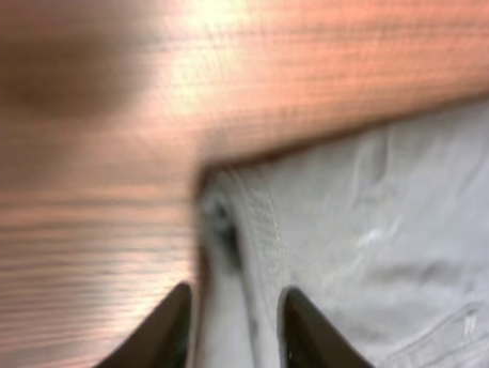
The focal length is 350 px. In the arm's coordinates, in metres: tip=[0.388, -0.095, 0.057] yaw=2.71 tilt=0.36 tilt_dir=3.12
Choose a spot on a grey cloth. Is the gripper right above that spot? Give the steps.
Grey cloth: pixel (413, 219)
Going straight down, the gripper lands at: (189, 206)
Error right in the picture ≈ 0.134 m
Error up in the picture ≈ -0.025 m
Picture right, in the arm's axes = (cos(yaw), sin(yaw)) = (cos(2.71), sin(2.71)) = (-0.908, 0.418)
Picture up, in the arm's axes = (-sin(yaw), cos(yaw)) = (-0.418, -0.908)
Move = error right · picture right + error up · picture up = 0.134 · (-0.908, 0.418) + (-0.025) · (-0.418, -0.908) = (-0.111, 0.079) m
New position = tip + move = (0.388, -0.095) + (-0.111, 0.079) = (0.277, -0.016) m
Distance to move = √((-0.111)² + 0.079²) = 0.136 m
Lined up (within 0.02 m)? 0.136 ≥ 0.02, so no
